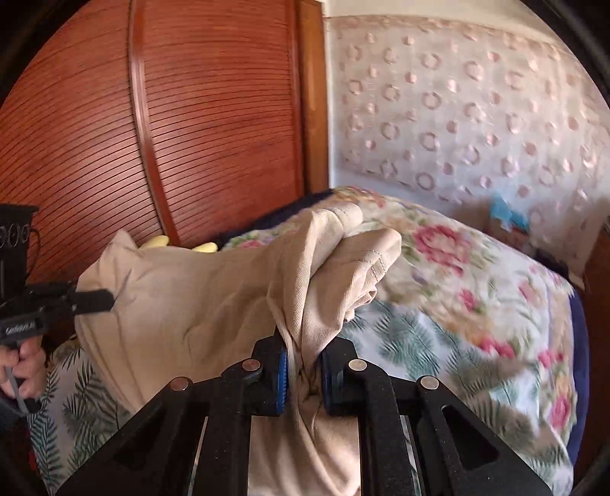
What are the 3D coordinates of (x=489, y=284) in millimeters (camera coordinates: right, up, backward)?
(609, -72, -604)

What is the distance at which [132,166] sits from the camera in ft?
1.86

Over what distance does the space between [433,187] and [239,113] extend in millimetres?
1374

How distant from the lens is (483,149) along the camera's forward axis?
1.07 meters

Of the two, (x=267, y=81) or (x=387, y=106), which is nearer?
(x=267, y=81)

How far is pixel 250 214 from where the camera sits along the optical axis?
39.60 inches

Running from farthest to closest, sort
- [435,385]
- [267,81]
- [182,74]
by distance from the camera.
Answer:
[267,81]
[182,74]
[435,385]

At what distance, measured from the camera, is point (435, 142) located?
129.6 centimetres

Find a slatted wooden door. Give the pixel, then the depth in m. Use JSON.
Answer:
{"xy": [152, 115], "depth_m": 0.524}

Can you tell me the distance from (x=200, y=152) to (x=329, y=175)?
1487mm

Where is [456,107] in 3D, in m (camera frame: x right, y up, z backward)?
(0.988, 0.998, -1.059)

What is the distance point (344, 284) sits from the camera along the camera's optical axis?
94 millimetres

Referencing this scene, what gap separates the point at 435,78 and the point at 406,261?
1360mm

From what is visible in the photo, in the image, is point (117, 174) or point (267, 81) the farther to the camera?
point (267, 81)

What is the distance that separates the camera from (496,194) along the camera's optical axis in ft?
3.76

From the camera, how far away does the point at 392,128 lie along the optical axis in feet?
4.79

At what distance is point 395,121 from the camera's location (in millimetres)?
1415

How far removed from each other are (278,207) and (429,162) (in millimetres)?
1135

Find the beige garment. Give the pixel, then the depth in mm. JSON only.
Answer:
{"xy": [190, 290], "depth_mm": 188}
